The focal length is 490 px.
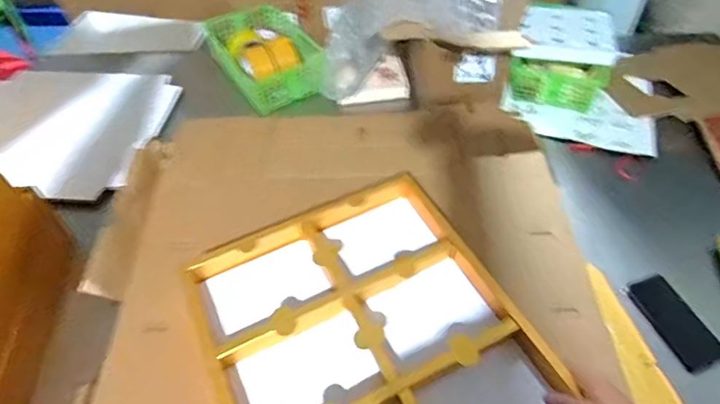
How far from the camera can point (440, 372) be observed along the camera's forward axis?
59.5 cm

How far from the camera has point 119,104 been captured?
123.8cm

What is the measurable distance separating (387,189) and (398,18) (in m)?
0.38

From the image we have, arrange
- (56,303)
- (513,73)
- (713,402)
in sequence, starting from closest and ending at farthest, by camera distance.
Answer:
(713,402)
(56,303)
(513,73)

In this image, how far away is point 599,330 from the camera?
71.3 cm

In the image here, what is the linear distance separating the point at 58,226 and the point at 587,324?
2.880 feet

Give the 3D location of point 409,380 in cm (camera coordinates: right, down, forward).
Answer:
(6.0, 21.1, 58.7)

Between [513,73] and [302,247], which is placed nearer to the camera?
[302,247]

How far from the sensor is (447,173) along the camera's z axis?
2.945ft

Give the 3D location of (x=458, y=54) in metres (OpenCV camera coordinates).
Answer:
(0.204, -0.303, 0.990)

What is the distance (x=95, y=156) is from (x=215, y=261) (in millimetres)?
722

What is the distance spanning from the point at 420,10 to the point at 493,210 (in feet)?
1.41

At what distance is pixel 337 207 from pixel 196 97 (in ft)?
1.99

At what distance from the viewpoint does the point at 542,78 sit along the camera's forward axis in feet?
3.72

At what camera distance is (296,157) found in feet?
3.15

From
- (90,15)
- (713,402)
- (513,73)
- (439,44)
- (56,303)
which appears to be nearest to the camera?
(713,402)

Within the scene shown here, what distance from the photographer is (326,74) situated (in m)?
1.13

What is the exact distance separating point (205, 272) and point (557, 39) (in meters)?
0.92

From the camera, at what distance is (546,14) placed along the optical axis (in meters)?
1.14

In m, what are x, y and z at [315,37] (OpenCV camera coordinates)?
(-0.122, -0.460, 1.357)

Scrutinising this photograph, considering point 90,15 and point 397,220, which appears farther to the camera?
point 90,15

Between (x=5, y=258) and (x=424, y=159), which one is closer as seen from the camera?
(x=5, y=258)

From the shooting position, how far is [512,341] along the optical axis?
64.3cm
